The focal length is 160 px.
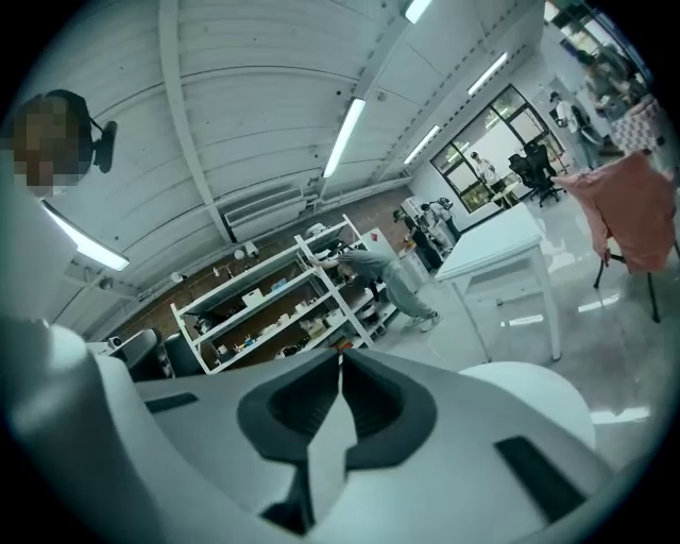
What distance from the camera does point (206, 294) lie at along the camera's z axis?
1.64 meters

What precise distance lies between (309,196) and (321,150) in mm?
960

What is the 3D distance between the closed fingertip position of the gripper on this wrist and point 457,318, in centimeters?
196.4

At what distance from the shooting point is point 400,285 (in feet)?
5.70

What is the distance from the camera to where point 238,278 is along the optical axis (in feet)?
6.15

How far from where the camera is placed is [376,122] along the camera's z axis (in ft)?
7.09

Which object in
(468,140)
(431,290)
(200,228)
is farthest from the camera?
(468,140)

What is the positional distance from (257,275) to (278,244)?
32.23 inches

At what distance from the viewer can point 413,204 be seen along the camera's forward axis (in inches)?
174.05

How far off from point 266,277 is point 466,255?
2712 mm

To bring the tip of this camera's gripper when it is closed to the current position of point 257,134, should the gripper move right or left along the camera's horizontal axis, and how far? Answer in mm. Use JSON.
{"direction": "left", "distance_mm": 921}

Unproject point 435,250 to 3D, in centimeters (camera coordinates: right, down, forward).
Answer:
(200.2, -38.2, 313.2)

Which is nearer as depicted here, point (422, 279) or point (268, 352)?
point (268, 352)

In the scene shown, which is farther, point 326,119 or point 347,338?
point 347,338

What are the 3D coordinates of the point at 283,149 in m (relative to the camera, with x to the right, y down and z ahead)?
(-0.769, -1.568, 1.759)

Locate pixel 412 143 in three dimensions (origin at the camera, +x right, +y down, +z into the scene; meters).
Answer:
(1.807, -3.150, 3.262)

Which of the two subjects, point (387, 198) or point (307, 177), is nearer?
point (307, 177)

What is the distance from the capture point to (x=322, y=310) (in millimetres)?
2712

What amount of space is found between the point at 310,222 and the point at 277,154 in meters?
1.60

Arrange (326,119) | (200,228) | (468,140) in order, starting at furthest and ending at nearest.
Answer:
(468,140) > (200,228) > (326,119)

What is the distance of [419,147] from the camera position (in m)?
2.98

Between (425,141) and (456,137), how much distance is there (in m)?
1.52

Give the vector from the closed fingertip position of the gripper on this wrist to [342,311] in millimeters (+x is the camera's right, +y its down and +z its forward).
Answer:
(24, 593, 2200)

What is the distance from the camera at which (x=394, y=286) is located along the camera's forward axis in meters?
1.76

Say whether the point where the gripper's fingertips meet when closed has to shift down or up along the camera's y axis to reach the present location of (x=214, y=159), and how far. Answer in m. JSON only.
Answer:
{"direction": "up", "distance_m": 1.226}

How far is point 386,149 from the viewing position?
311.2 cm

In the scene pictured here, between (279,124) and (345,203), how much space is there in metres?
2.45
